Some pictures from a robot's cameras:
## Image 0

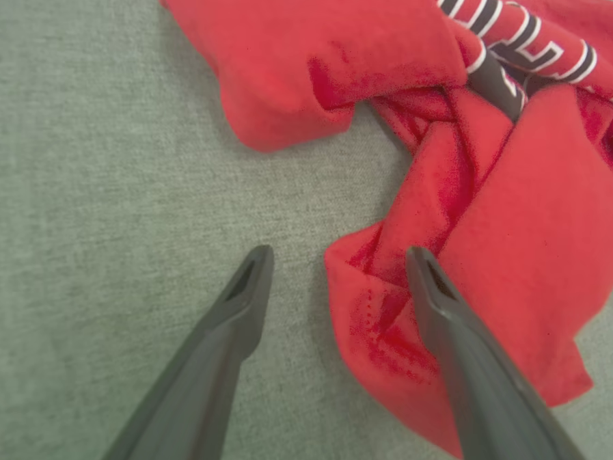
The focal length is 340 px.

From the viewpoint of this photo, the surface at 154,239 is 10.0cm away.
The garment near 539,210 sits 10.2cm from the camera.
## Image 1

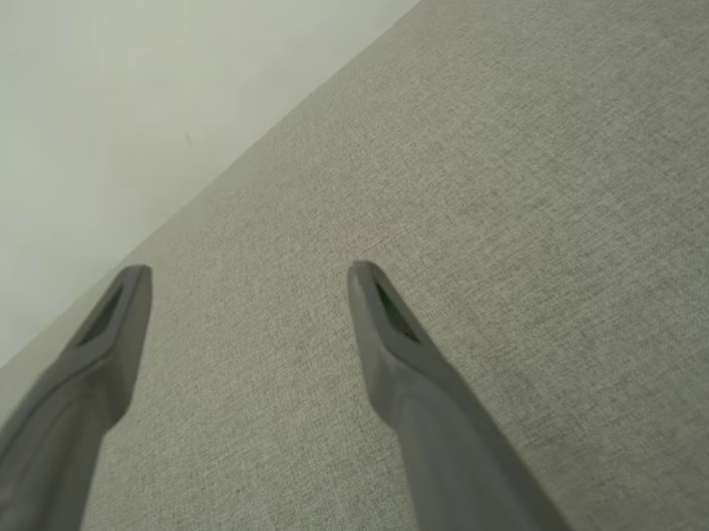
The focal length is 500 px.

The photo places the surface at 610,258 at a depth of 18.7cm.
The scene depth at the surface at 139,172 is 62.9cm.
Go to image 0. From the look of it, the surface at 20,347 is 8.3cm from the camera.
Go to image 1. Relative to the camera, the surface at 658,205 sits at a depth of 18.9cm.
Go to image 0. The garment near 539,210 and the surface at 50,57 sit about 16.7cm from each other.
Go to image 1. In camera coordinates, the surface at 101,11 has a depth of 51.4cm.
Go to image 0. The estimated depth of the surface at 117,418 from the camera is 8.4cm.
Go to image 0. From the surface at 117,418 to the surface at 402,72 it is 12.8cm.
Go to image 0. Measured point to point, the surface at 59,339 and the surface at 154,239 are 3.5cm apart.
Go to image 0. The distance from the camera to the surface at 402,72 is 10.4cm.
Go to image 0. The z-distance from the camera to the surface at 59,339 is 8.6cm.
